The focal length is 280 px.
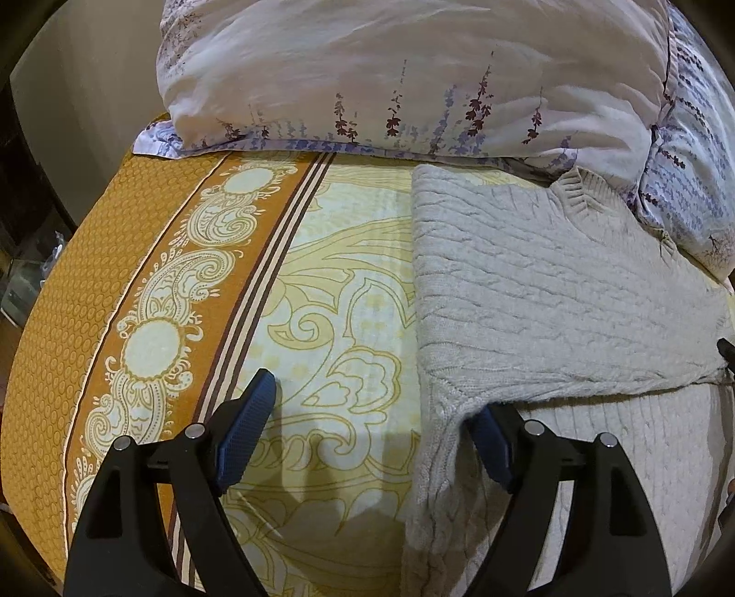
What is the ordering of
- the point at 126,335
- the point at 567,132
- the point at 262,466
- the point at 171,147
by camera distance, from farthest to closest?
the point at 171,147 > the point at 567,132 > the point at 126,335 > the point at 262,466

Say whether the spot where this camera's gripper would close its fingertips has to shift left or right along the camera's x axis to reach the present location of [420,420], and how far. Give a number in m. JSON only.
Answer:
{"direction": "right", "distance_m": 0.023}

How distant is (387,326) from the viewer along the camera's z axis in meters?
0.132

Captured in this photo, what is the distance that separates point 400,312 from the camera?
13.7cm

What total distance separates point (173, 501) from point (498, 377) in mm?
150

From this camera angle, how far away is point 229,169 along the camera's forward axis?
0.692ft

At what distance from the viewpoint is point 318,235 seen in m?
0.164

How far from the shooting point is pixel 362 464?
9.7cm

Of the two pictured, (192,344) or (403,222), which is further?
(403,222)

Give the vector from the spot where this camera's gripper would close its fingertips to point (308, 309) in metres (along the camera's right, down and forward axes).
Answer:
(-0.027, -0.029, 0.006)

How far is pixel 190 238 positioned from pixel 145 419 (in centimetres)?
12.0

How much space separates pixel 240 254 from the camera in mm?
156

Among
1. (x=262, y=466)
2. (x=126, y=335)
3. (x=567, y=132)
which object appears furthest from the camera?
(x=567, y=132)

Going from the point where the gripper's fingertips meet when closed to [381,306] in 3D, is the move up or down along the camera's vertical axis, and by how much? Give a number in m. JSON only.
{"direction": "up", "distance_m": 0.030}

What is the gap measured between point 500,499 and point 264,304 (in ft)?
0.462

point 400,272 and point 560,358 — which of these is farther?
point 400,272

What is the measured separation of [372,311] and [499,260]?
2.91 inches

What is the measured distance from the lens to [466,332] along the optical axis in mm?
114

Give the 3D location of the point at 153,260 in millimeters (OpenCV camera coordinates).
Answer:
(-145, -25, 153)

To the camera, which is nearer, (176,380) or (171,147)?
(176,380)

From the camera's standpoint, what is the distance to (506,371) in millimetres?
105

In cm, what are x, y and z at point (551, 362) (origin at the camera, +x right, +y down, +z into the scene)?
(8.8, 3.0, 11.0)

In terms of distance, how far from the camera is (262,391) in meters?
0.098

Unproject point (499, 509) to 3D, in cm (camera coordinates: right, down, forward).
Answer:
(5.3, 8.4, 7.9)

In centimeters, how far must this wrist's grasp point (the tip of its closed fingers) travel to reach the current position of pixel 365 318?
2.5

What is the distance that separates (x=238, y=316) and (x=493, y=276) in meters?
0.131

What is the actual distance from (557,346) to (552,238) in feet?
0.283
